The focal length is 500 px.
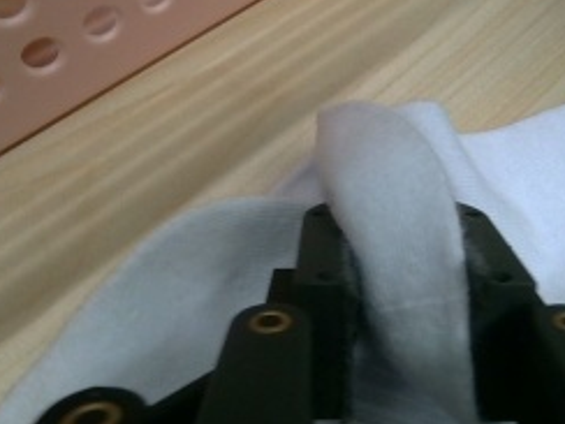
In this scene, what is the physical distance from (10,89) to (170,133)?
0.119 ft

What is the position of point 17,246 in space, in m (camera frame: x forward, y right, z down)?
(0.127, -0.062, 0.008)

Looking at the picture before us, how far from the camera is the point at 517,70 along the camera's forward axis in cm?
14.4

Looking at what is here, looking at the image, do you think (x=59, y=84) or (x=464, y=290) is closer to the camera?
(x=464, y=290)

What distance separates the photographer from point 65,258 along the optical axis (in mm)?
126

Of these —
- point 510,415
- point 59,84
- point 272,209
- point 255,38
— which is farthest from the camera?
point 255,38

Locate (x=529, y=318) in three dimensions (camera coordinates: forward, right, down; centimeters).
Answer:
(6.6, 3.4, 1.5)

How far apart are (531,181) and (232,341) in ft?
0.273

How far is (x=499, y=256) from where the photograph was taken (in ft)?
0.245

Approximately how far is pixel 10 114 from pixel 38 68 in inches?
0.55

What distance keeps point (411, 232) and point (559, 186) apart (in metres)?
0.053

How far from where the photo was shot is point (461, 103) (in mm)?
140

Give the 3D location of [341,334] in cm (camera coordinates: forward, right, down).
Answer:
(7.4, 0.9, 1.8)

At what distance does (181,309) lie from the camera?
99 millimetres

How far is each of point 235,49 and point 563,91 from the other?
0.098m

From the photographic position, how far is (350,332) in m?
0.076

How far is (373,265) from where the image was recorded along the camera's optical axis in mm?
82

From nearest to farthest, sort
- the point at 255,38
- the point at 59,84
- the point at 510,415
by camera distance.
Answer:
1. the point at 510,415
2. the point at 59,84
3. the point at 255,38

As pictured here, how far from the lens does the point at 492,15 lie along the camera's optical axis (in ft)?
0.500

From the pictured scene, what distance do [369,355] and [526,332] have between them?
0.030m

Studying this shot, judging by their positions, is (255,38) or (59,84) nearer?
(59,84)

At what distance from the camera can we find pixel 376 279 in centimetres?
8.1
